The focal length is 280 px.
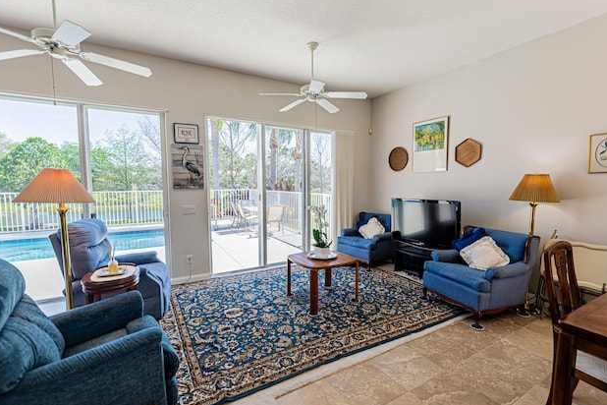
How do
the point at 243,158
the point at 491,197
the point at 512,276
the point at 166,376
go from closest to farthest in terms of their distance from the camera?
the point at 166,376
the point at 512,276
the point at 491,197
the point at 243,158

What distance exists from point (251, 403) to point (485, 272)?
2374 millimetres

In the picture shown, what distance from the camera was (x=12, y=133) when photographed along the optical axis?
2977 mm

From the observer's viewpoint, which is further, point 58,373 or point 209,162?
point 209,162

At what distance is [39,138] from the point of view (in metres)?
3.09

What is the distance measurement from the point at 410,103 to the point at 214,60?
9.94 ft

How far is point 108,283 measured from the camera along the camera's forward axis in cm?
221

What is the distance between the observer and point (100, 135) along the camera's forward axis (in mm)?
3396

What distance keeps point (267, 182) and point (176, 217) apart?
4.65 feet

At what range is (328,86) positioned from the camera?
4649mm

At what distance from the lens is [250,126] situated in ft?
14.1

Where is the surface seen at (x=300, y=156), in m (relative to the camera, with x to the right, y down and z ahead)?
(-0.06, -0.77, 4.79)

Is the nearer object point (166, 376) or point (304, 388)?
point (166, 376)

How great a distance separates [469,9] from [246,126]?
298cm

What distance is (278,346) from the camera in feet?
7.59

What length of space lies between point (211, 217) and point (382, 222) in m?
2.77

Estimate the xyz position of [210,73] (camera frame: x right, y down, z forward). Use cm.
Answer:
(-127, -176, 386)

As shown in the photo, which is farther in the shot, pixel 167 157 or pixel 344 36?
pixel 167 157

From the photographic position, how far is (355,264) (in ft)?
10.5

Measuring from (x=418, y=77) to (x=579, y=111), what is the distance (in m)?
1.98

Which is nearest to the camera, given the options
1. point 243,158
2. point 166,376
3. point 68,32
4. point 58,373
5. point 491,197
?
point 58,373

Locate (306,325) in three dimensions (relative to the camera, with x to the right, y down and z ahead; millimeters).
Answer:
(33, 1162, 2634)

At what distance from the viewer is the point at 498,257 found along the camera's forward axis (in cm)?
296
